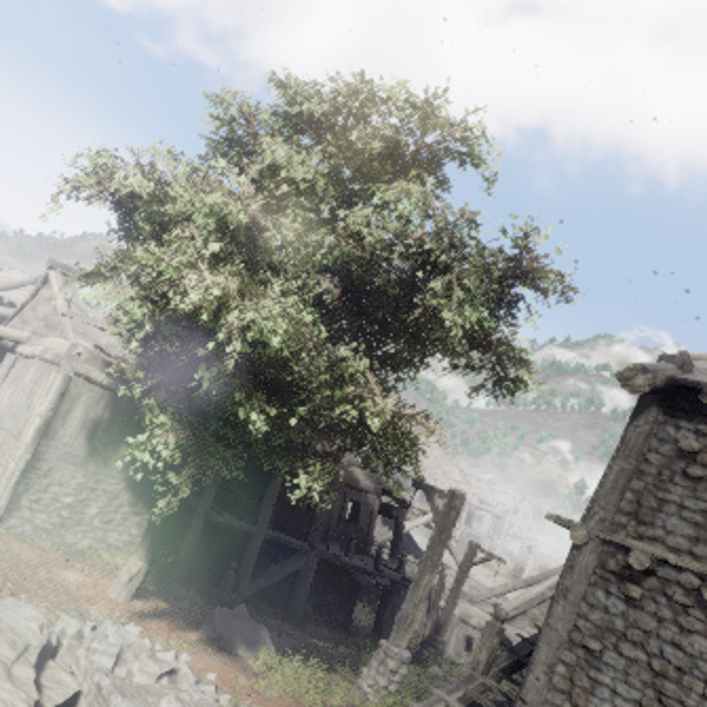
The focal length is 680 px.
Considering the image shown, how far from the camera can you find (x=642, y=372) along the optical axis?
41.1ft

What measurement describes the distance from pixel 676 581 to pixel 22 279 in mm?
30596

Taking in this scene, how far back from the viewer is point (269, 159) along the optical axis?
45.5 ft

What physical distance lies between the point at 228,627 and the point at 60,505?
685 cm

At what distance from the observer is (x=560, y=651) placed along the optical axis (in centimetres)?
1204

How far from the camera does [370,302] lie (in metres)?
14.7

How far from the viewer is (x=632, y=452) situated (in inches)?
502

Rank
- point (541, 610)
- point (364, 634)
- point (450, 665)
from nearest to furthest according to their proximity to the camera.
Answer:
point (364, 634)
point (450, 665)
point (541, 610)

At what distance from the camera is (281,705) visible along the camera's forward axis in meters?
13.4

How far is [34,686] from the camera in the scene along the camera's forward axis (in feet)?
27.9

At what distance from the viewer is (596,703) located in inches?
450

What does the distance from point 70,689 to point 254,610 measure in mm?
11338

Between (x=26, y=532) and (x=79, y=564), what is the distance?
245 centimetres

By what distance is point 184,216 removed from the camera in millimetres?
13588

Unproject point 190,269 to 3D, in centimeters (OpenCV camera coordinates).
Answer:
(-248, -129, 980)

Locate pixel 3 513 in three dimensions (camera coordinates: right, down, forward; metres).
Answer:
(-9.85, 4.47, 18.03)

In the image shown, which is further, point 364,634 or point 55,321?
point 364,634

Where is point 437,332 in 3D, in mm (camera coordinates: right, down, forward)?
(1692, -540, 15222)

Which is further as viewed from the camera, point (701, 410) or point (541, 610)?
point (541, 610)

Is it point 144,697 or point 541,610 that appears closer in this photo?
point 144,697

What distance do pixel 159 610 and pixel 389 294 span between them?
9362 mm

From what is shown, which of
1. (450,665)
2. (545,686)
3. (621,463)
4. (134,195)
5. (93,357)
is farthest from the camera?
(450,665)

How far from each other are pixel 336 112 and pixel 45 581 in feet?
42.8
